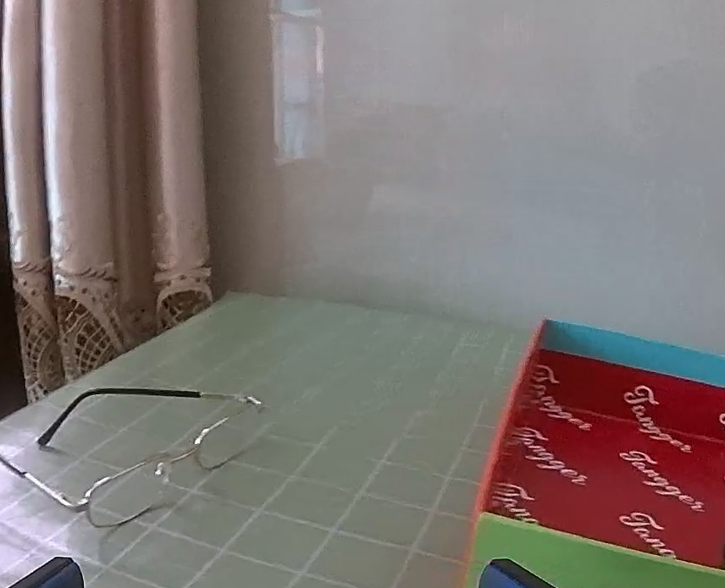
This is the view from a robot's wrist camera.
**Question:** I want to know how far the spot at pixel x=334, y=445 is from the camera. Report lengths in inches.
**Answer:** Roughly 13.9 inches.

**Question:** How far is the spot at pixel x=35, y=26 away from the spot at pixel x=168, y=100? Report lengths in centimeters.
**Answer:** Roughly 16.7 centimeters.

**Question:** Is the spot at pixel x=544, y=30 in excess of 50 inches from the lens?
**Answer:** No.

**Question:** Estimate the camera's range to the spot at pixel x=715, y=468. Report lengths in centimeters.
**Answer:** Roughly 34.6 centimeters.

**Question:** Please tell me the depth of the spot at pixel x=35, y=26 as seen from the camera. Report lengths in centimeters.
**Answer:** Roughly 55.4 centimeters.

